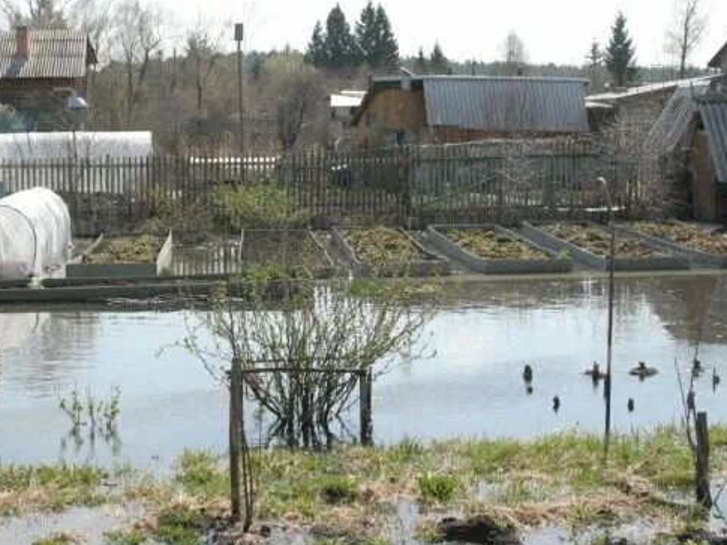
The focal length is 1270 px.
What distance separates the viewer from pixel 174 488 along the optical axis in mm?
8170

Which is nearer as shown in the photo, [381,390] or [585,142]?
[381,390]

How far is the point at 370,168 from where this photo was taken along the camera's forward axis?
28.8 meters

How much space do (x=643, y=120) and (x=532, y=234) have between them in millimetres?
9327

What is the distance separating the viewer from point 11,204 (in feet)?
62.6

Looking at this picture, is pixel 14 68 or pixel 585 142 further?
pixel 14 68

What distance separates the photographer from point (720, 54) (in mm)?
40520

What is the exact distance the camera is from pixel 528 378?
12.1 m

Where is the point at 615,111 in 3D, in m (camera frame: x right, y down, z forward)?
(8.01, -5.15, 41.11)

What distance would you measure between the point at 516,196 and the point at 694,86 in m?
9.47

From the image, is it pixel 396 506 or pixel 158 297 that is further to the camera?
pixel 158 297

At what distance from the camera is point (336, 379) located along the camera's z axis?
9.99 m

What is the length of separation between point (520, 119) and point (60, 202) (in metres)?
21.2

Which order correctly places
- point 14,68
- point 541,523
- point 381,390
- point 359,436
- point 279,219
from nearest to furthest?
1. point 541,523
2. point 359,436
3. point 381,390
4. point 279,219
5. point 14,68

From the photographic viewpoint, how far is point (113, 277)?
18.9 meters

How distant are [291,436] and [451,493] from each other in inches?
87.7

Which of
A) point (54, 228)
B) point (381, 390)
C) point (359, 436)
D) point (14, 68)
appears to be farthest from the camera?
point (14, 68)

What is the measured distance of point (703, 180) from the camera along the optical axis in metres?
28.1

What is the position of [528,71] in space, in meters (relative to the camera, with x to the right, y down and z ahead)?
(10.02, -12.31, 78.16)

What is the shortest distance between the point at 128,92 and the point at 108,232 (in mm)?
33847

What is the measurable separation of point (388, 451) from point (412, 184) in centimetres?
1979

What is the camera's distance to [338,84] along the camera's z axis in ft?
240

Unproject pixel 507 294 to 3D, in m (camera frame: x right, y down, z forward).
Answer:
(2.05, 0.31, 18.34)
